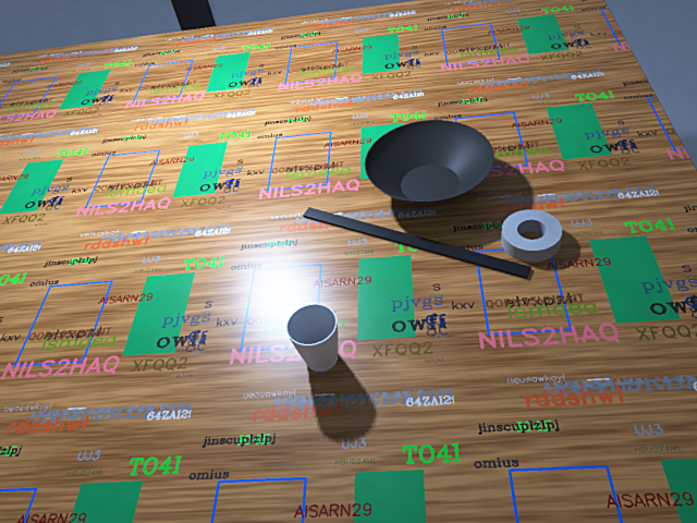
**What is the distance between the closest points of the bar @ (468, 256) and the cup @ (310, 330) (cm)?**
16

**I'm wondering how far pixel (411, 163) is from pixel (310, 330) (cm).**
30

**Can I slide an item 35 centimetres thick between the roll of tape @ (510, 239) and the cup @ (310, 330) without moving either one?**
no

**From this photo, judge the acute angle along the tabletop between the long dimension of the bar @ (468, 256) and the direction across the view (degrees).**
28

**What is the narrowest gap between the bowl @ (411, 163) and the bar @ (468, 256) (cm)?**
4

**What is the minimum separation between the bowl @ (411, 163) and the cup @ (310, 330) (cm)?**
18

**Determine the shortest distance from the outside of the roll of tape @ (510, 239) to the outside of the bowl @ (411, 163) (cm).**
5

